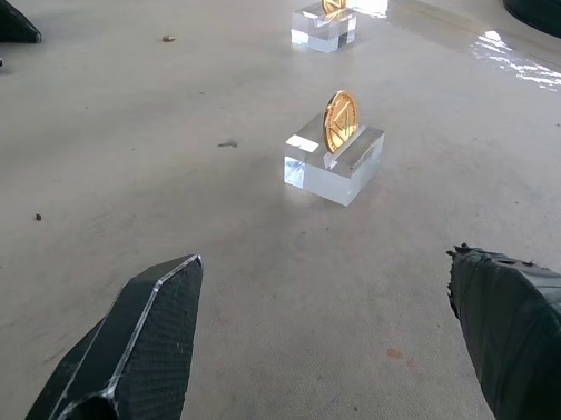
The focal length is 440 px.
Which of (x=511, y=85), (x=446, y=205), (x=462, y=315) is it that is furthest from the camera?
(x=511, y=85)

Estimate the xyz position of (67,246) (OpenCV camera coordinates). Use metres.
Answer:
(-0.076, 0.013, 0.157)

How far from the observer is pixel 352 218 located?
0.563 feet

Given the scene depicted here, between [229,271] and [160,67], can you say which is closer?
[229,271]

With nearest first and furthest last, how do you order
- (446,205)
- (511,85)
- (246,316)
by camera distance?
(246,316) → (446,205) → (511,85)

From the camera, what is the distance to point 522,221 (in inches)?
6.71

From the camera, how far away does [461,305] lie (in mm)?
95

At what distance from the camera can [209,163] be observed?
19.5 centimetres

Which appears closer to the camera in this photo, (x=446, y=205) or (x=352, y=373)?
(x=352, y=373)

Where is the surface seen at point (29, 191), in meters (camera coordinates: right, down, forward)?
(-0.103, -0.007, 0.180)

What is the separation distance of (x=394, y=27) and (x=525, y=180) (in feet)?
0.574

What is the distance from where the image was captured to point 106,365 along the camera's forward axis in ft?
0.201

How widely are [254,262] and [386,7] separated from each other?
11.02 inches

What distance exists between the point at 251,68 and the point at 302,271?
158 mm

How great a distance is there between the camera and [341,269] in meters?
0.151

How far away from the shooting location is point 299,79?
256 mm

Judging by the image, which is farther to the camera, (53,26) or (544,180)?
(53,26)

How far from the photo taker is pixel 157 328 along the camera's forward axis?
0.073 metres

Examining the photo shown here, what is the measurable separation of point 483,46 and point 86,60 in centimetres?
25.5

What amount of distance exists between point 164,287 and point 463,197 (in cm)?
14.2

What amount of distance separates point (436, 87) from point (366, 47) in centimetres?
6.3

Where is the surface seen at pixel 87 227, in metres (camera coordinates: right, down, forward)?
(-0.072, 0.007, 0.164)

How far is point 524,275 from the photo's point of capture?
76mm
